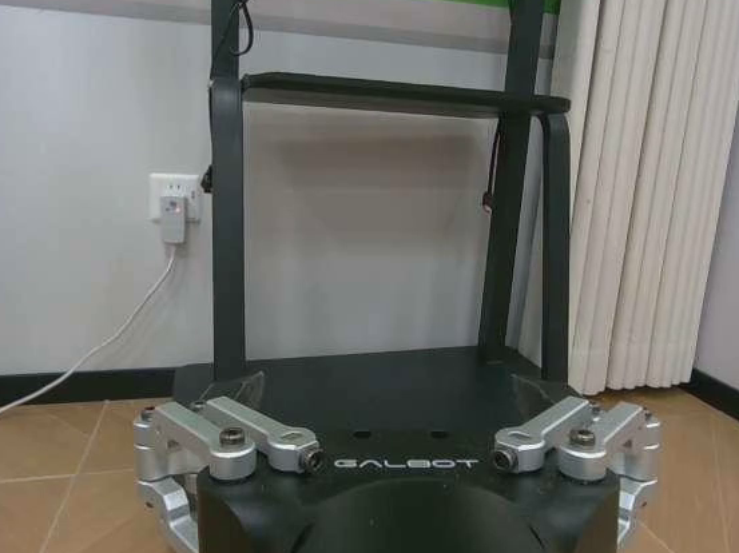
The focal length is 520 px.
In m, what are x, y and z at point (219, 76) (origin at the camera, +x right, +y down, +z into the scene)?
(-0.209, -0.280, 0.721)

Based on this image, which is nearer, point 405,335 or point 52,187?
point 52,187

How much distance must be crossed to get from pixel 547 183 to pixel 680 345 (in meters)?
0.56

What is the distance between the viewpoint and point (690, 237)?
3.479ft

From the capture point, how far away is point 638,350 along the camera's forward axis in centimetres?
110.0

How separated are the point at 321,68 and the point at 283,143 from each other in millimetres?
151

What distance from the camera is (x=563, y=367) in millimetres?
869

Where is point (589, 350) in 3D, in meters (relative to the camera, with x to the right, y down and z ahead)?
(0.442, 0.149, 1.057)

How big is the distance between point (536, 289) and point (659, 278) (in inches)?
9.97

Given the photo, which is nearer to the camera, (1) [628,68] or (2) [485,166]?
(1) [628,68]

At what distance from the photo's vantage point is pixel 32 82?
837 millimetres

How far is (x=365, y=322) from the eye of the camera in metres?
1.10

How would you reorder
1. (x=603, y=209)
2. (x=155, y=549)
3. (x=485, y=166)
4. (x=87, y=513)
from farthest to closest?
1. (x=485, y=166)
2. (x=603, y=209)
3. (x=87, y=513)
4. (x=155, y=549)

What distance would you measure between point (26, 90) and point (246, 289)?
0.50 meters

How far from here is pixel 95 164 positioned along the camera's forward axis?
2.930 ft

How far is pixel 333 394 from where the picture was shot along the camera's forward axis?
89.8cm

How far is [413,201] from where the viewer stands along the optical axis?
1057 mm

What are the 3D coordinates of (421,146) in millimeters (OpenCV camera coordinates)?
(103, -258, 1031)

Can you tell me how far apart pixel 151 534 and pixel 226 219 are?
42.1cm

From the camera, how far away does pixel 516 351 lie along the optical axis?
3.709ft

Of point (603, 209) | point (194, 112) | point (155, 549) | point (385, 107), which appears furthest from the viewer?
point (603, 209)

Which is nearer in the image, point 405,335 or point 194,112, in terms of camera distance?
point 194,112

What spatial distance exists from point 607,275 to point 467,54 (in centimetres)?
51.4
